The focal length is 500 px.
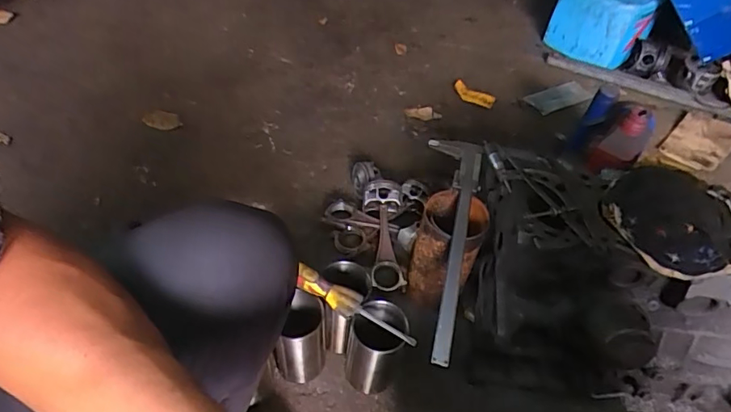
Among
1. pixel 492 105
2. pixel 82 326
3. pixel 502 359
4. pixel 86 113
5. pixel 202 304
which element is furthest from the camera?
pixel 492 105

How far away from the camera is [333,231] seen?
932 millimetres

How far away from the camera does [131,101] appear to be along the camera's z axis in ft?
3.916

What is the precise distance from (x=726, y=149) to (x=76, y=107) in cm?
148.8

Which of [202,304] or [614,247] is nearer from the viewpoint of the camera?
[202,304]

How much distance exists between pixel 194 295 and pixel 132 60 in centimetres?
117.8

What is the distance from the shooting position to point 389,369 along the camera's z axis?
80.8 centimetres

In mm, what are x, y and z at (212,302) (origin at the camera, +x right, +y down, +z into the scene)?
(-114, 72, 373)

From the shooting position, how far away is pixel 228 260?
0.374m

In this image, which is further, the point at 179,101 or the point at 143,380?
the point at 179,101

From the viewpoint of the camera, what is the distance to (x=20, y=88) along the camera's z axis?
1.190m

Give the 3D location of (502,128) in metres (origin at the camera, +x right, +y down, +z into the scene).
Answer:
(0.322, -0.181, 1.189)

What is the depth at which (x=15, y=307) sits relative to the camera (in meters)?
0.293

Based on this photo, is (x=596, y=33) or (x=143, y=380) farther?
(x=596, y=33)

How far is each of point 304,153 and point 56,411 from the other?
875 millimetres

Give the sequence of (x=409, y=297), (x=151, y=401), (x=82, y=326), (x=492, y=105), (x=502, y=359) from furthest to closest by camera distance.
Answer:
(x=492, y=105)
(x=409, y=297)
(x=502, y=359)
(x=82, y=326)
(x=151, y=401)

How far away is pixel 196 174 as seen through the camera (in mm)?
1043

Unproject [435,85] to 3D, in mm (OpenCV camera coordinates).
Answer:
(184, -317, 1326)

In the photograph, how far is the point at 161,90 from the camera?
4.073 feet

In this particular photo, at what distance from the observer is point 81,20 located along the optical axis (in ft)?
4.779

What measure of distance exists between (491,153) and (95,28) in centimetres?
128.0

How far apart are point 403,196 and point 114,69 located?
0.893 metres

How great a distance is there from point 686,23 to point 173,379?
53.67 inches
